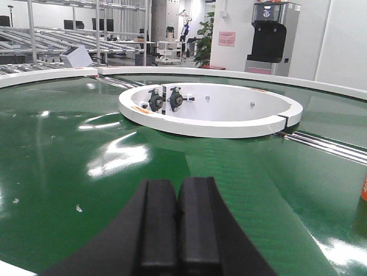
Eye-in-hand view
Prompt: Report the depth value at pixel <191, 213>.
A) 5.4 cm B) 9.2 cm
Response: B)

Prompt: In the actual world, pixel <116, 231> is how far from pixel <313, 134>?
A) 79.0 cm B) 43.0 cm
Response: A)

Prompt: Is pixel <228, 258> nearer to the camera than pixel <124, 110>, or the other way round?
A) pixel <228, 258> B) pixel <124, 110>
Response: A)

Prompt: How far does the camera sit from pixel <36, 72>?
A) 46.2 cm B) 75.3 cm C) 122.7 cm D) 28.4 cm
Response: C)

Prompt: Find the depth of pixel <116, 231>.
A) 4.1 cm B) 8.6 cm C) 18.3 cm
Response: B)

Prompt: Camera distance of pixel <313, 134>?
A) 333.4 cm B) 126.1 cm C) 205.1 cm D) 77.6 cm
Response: D)

